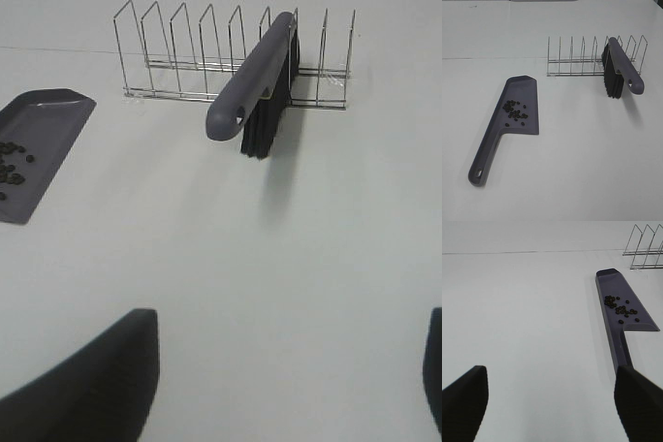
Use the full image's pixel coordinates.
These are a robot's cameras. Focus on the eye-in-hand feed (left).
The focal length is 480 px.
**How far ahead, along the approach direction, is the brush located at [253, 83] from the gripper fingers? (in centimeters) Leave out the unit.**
37

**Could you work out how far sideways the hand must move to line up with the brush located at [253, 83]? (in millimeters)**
29 to the left

